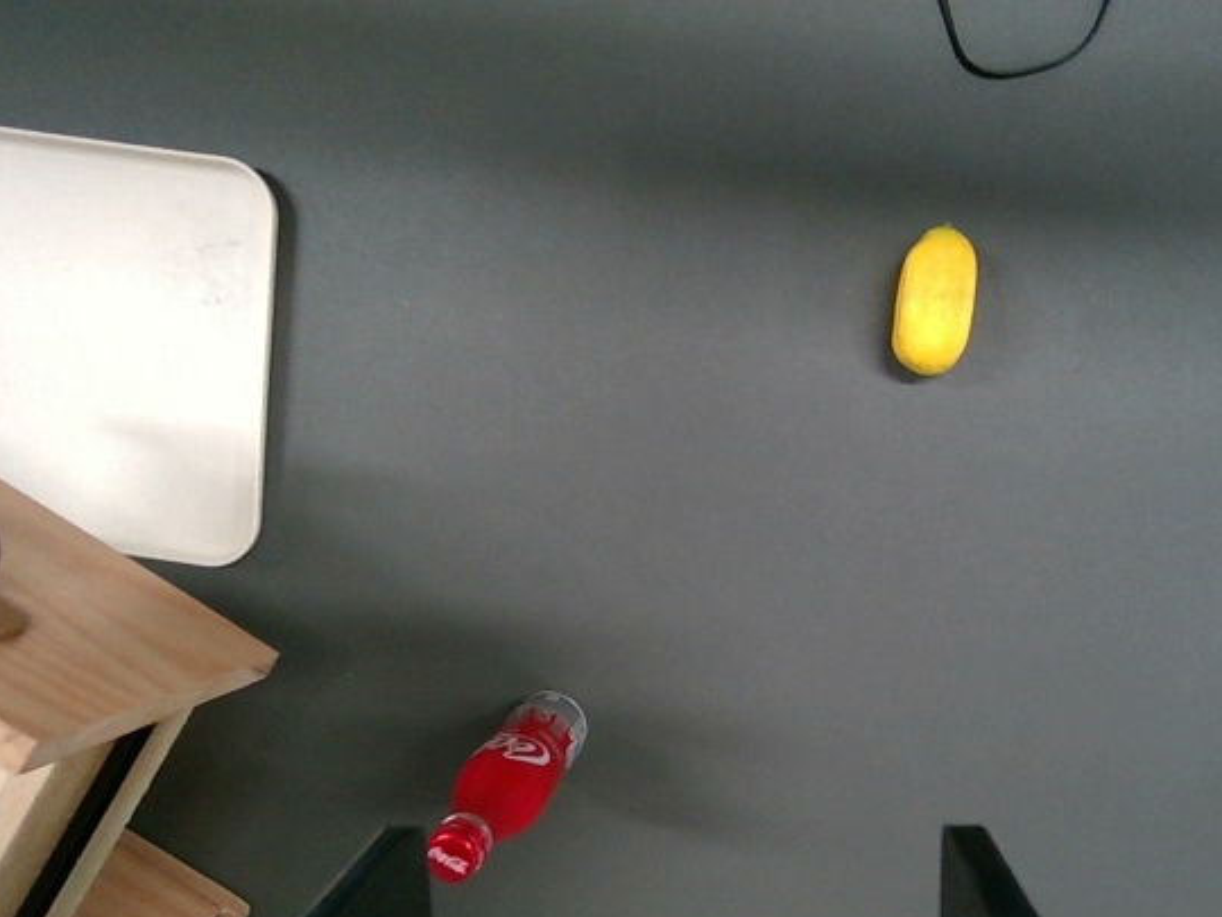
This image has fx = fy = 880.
Physically, the yellow fruit is about 3.6 in in length.
For the yellow fruit, the width is 1.7 in.
The red bottle @ column 505, row 786 and the yellow fruit @ column 928, row 333 sit about 14.1 in from each other.
